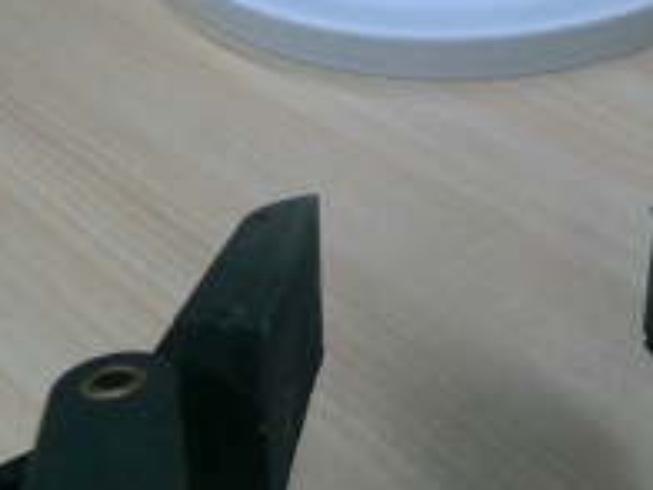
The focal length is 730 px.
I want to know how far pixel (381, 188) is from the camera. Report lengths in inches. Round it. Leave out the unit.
6
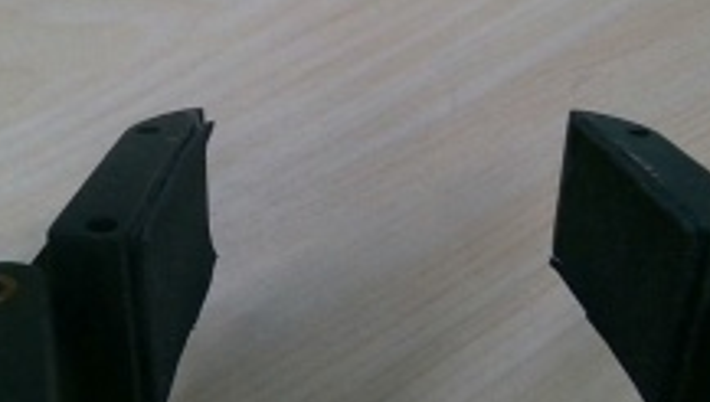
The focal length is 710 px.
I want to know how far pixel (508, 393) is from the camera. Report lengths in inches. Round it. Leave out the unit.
5
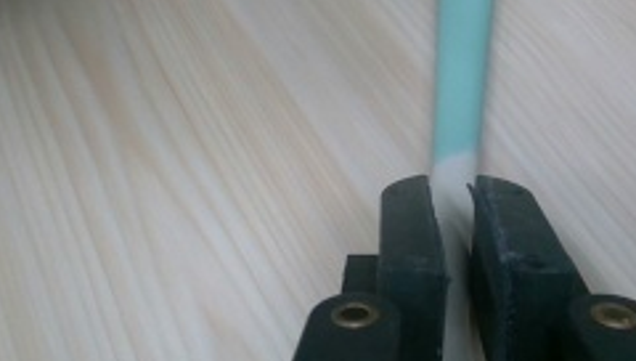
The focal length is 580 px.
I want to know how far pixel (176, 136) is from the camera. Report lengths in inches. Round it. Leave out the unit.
6
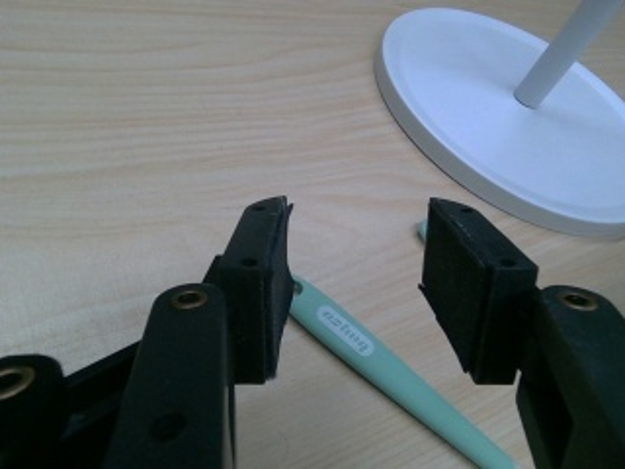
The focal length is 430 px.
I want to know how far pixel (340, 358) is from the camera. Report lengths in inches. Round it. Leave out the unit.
6
